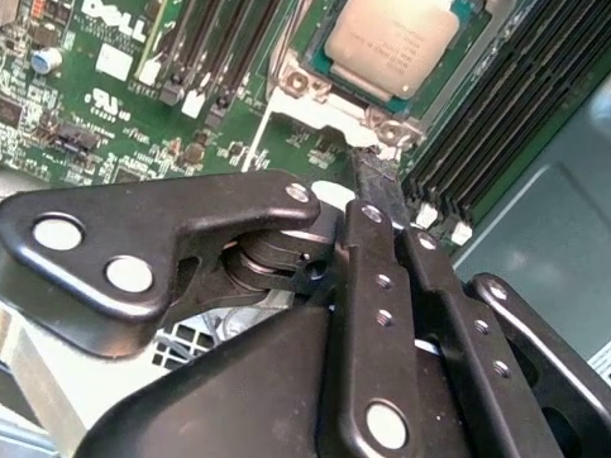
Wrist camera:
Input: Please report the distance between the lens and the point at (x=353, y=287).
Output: 8.7 cm
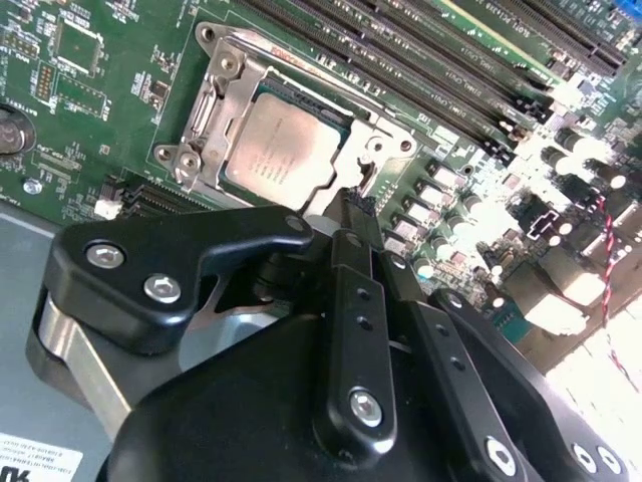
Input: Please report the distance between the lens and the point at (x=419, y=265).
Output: 20.3 cm
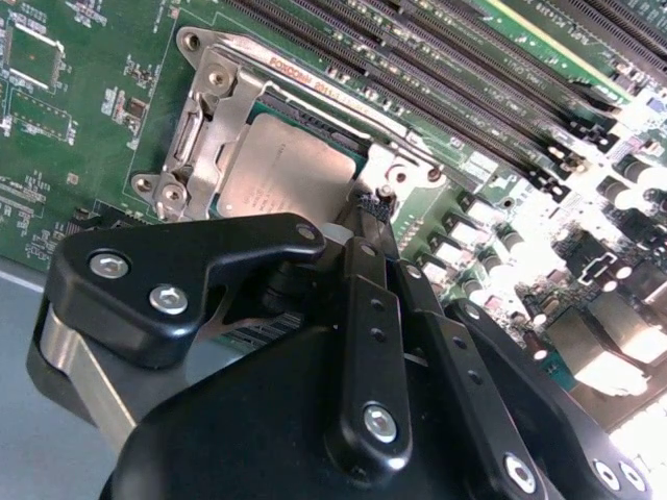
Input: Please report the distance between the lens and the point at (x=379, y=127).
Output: 14.3 cm
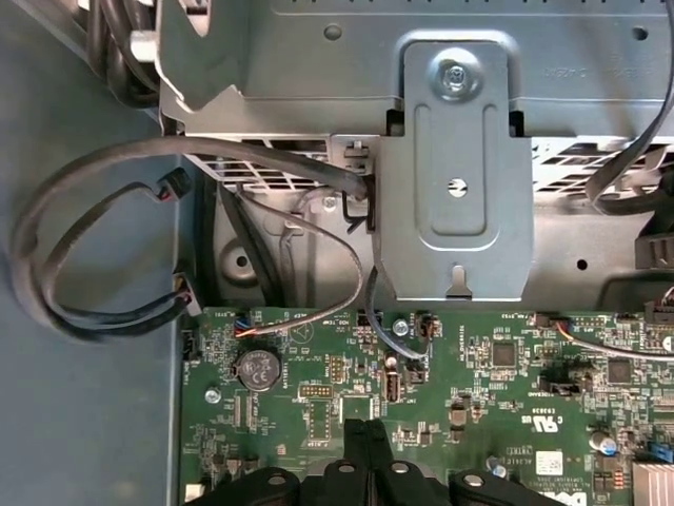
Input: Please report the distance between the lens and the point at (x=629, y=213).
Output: 18.1 cm
